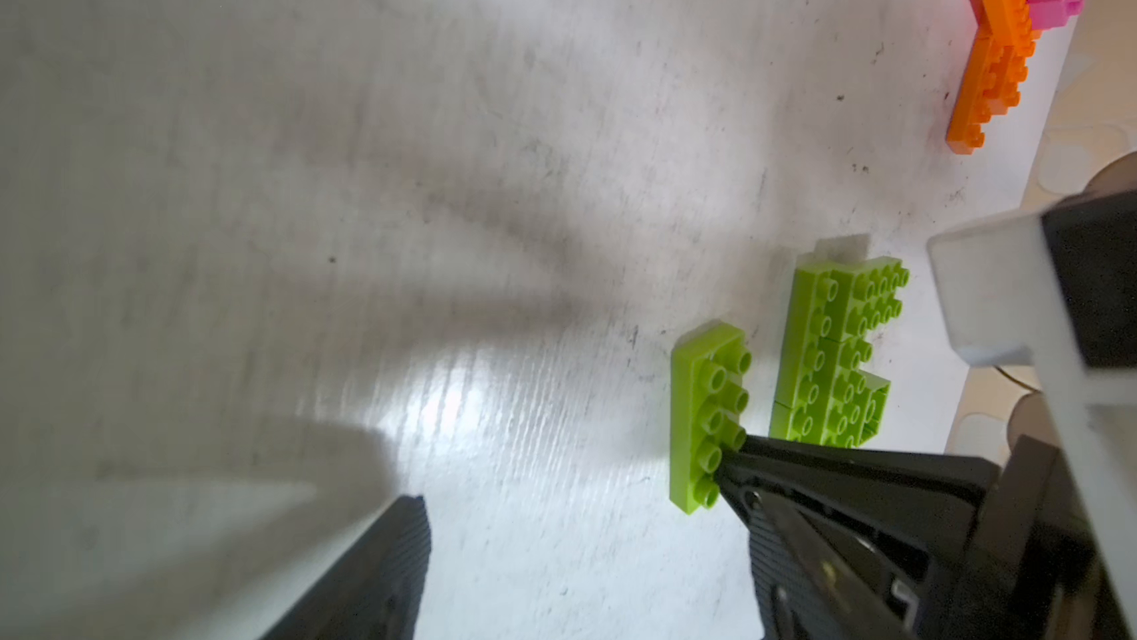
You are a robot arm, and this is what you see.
Determine the length of the lime green plastic brick at x=710, y=358. Give it in cm. Roughly is fine.
6 cm

